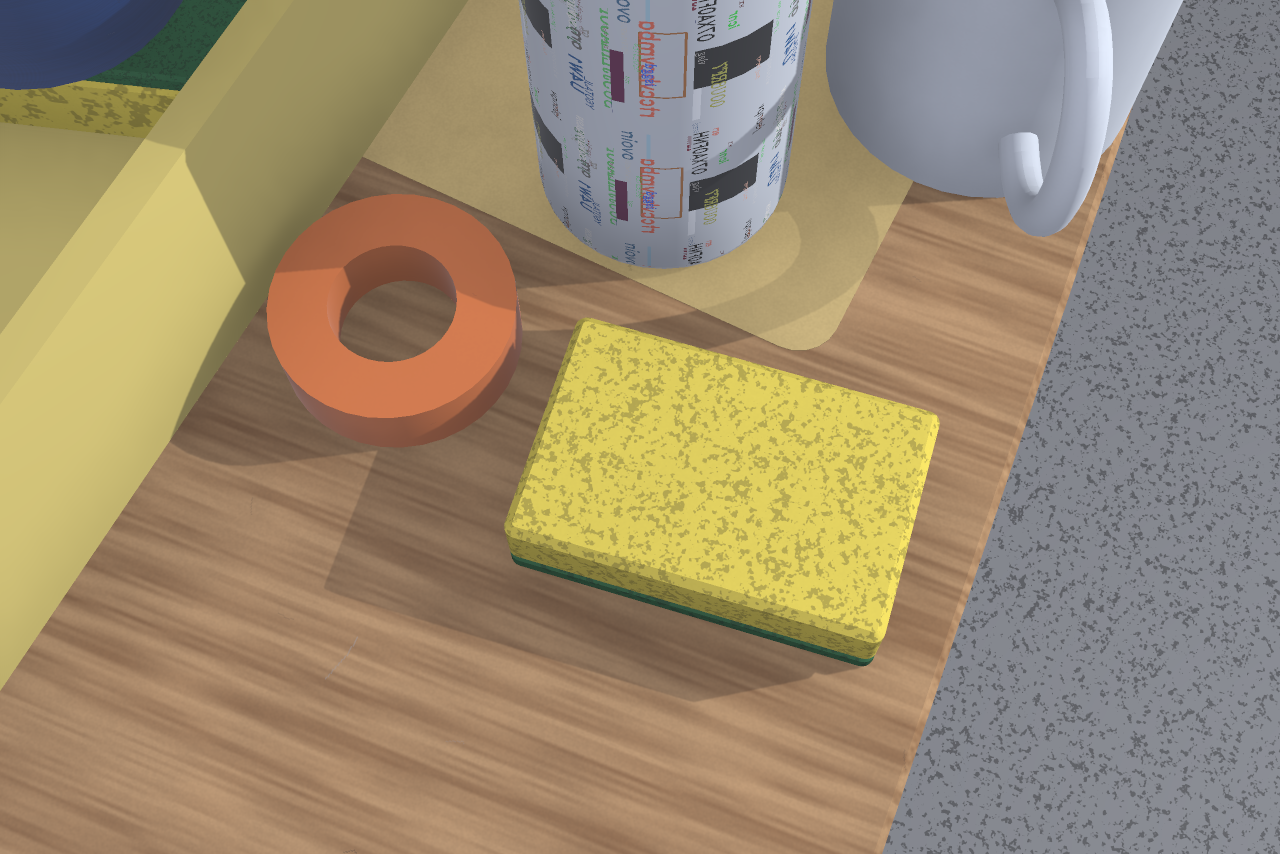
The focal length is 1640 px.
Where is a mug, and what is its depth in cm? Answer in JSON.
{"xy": [994, 92], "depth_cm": 39.2}
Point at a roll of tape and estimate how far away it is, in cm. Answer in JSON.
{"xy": [369, 262], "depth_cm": 41.5}
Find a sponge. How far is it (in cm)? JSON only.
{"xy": [723, 490], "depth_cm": 37.9}
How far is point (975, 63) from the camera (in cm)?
38.4
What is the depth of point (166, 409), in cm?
40.2
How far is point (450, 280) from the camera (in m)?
0.41
